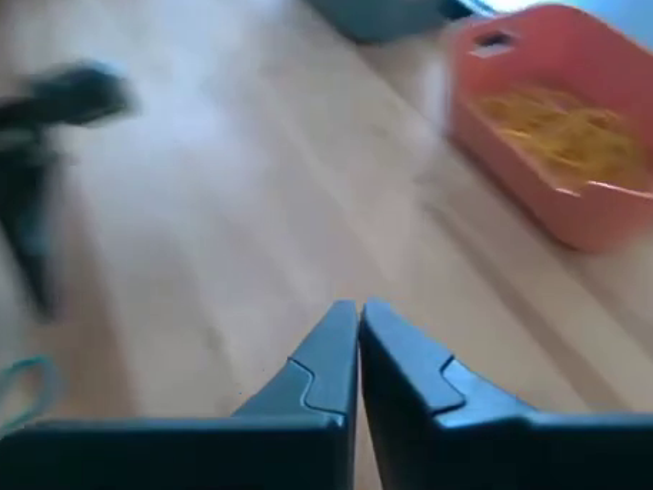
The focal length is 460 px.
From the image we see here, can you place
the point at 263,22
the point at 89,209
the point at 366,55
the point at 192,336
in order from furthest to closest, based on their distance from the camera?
the point at 263,22 → the point at 366,55 → the point at 89,209 → the point at 192,336

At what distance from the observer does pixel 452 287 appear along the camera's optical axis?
9.56 inches

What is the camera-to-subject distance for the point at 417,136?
12.19 inches

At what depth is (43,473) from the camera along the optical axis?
0.113ft

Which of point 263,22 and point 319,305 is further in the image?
point 263,22

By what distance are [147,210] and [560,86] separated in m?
0.28

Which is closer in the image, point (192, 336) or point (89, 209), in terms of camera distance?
point (192, 336)

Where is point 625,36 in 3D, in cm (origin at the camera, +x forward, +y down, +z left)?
(27.4, -12.4, -17.7)

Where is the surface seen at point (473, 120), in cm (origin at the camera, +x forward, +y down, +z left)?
(27.2, -7.3, -8.6)

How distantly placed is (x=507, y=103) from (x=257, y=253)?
19.6 centimetres

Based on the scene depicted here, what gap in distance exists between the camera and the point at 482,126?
0.27m

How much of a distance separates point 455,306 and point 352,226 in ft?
0.23

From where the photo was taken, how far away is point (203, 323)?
228 mm

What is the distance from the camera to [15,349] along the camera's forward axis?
0.713ft

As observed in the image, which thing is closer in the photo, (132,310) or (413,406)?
(413,406)

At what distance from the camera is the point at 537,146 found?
27.6 cm

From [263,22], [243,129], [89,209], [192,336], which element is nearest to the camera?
[192,336]

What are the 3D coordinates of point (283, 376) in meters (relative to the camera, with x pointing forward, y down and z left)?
(0.068, 0.019, 0.006)

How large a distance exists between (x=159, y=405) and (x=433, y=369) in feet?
0.56

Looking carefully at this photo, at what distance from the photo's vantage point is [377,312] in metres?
0.10

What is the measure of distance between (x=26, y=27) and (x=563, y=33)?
1.363ft

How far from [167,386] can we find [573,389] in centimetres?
18.5

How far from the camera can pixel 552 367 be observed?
0.22 metres
